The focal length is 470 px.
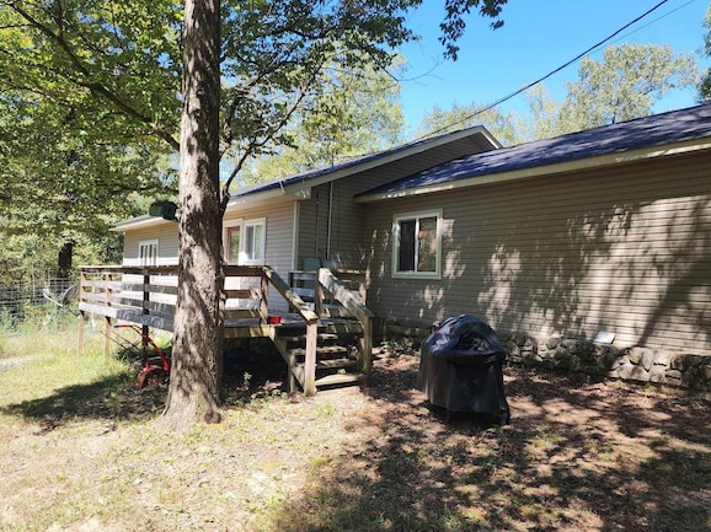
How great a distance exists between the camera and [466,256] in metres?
8.93

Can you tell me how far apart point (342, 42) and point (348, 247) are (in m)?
4.49

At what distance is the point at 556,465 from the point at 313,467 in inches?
81.9

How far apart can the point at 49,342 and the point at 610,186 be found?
39.5 ft

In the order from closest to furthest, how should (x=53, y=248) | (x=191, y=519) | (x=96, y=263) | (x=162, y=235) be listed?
(x=191, y=519) < (x=162, y=235) < (x=53, y=248) < (x=96, y=263)

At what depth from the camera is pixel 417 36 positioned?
8238mm

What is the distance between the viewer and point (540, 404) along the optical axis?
5.86m

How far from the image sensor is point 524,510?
3.34m

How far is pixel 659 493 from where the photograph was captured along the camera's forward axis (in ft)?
11.5

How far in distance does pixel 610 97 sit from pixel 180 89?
103ft

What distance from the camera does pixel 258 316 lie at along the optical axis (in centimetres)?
657

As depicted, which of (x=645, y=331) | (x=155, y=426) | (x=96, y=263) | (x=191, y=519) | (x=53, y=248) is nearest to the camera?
(x=191, y=519)

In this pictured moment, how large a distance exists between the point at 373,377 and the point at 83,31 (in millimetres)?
7098

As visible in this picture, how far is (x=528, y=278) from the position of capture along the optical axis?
7934 mm

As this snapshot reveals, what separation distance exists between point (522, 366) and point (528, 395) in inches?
63.0

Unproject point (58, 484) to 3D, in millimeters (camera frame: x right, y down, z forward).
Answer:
(-2452, 1805, 3918)

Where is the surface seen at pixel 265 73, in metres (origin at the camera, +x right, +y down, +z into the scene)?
(-1.54, -3.30, 7.99)

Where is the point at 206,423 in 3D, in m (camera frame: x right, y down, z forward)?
(-1.59, 1.68, 5.05)

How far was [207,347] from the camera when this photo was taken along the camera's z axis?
17.0ft

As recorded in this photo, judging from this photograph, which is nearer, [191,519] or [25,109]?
[191,519]

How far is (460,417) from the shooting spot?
5.16m

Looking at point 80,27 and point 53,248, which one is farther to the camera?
point 53,248
